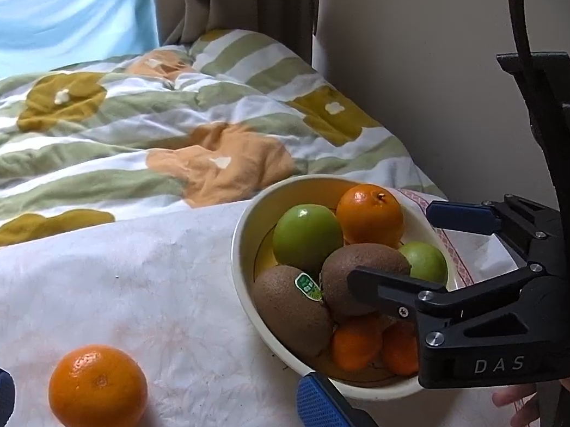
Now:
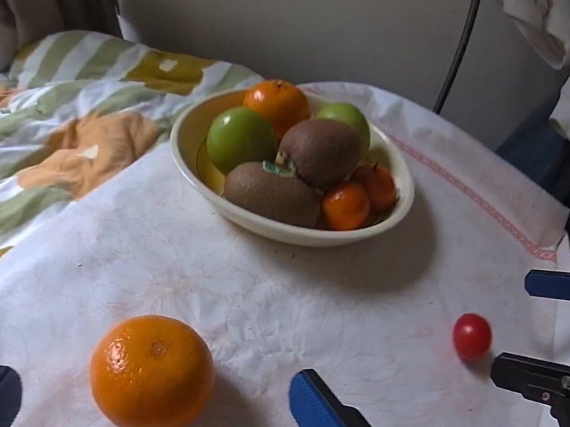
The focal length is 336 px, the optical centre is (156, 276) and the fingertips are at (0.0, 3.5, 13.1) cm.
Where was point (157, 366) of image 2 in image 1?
[90, 393]
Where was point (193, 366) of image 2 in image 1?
[116, 408]
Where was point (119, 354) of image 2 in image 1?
[79, 367]
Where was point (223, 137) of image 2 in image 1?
[289, 230]
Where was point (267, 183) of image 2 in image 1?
[286, 297]
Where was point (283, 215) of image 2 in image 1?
[284, 333]
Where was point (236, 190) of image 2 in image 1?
[259, 289]
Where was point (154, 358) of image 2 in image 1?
[93, 385]
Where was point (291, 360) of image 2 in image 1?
out of view
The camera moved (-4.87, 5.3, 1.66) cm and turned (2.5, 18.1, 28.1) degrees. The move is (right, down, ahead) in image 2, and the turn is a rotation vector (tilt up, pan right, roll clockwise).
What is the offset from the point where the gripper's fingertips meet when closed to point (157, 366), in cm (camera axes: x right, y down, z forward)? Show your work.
In image 1: (90, 393)
Lens distortion: small
With the camera's turn undone = (90, 393) rotated by (-2.5, -18.1, -28.1) degrees = (49, 467)
Parallax in x = 49 − 157 = -108 px
Pixels from centre = 49 − 156 = -107 px
Depth = (focal length × move right − pixels from centre × move ahead) / parallax = (336 × (-4.87) − (-107) × 1.66) / (-108) = (-1636.32 − (-177.62)) / (-108) = -1458.7 / (-108) = 13.5 cm
Right of the camera = (x − centre x) × depth / focal length = (157 − 156) × 13.5 / 336 = 0.0 cm
Down from the camera = (y − centre y) × depth / focal length = (366 − 276) × 13.5 / 336 = 3.6 cm
Offset = (right, down, depth) − fingertips = (0.0, 3.6, 13.5) − (0.0, 3.5, 13.1) = (0.0, 0.1, 0.4) cm
Would the fingertips close on that exact spot? yes
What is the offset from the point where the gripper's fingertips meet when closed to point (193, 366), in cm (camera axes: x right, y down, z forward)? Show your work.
In image 1: (116, 408)
Lens distortion: small
With the camera's turn undone = (116, 408) rotated by (-2.5, -18.1, -28.1) degrees = (83, 463)
Parallax in x = 83 − 193 = -110 px
Pixels from centre = 83 − 156 = -73 px
Depth = (focal length × move right − pixels from centre × move ahead) / parallax = (336 × (-4.87) − (-73) × 1.66) / (-110) = (-1636.32 − (-121.18)) / (-110) = -1515.14 / (-110) = 13.8 cm
Right of the camera = (x − centre x) × depth / focal length = (193 − 156) × 13.8 / 336 = 1.5 cm
Down from the camera = (y − centre y) × depth / focal length = (366 − 276) × 13.8 / 336 = 3.7 cm
Offset = (right, down, depth) − fingertips = (1.5, 3.7, 13.8) − (0.0, 3.5, 13.1) = (1.5, 0.2, 0.7) cm
Would the fingertips close on that exact spot? maybe
